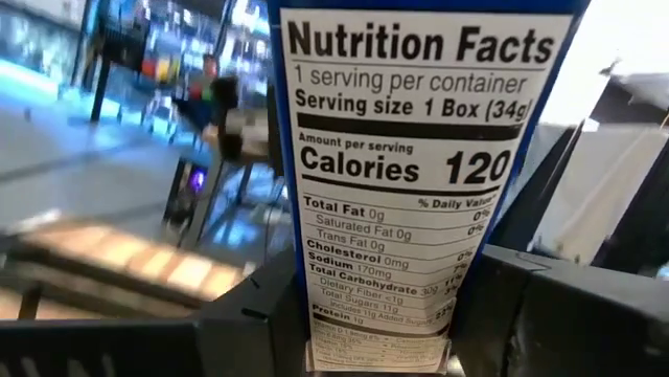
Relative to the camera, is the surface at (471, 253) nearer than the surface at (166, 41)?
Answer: Yes
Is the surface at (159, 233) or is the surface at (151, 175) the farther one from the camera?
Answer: The surface at (151, 175)
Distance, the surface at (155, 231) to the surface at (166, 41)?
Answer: About 2.3 m
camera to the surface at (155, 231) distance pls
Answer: About 2.2 m
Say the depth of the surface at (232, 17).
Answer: About 3.5 m
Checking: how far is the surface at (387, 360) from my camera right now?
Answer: About 0.1 m
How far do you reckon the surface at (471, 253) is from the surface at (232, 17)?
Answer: About 4.0 m
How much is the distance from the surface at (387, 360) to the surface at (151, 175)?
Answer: About 3.4 m
